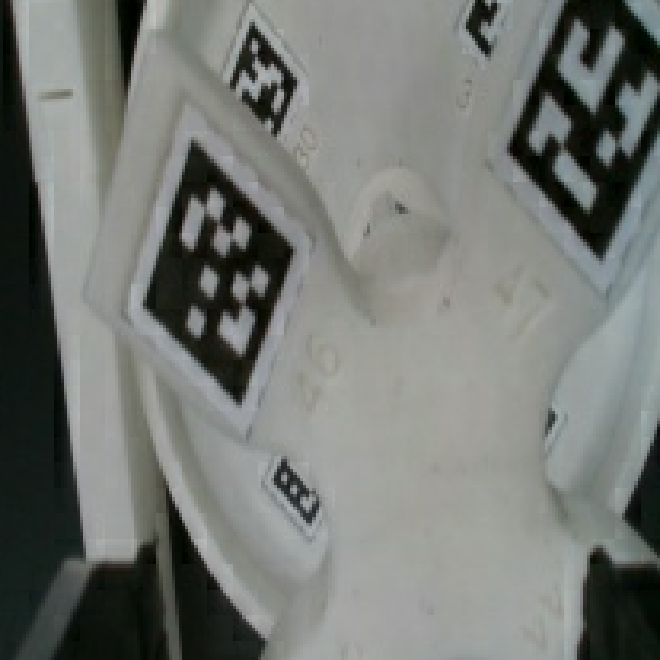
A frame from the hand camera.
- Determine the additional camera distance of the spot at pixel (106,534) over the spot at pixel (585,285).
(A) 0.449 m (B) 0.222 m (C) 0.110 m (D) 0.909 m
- (C)
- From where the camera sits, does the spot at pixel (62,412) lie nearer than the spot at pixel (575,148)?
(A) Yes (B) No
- (B)
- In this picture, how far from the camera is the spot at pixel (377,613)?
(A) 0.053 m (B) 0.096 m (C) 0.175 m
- (B)
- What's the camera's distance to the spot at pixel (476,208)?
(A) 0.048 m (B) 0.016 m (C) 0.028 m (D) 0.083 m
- (D)
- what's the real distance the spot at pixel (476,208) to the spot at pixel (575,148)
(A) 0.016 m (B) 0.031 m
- (A)
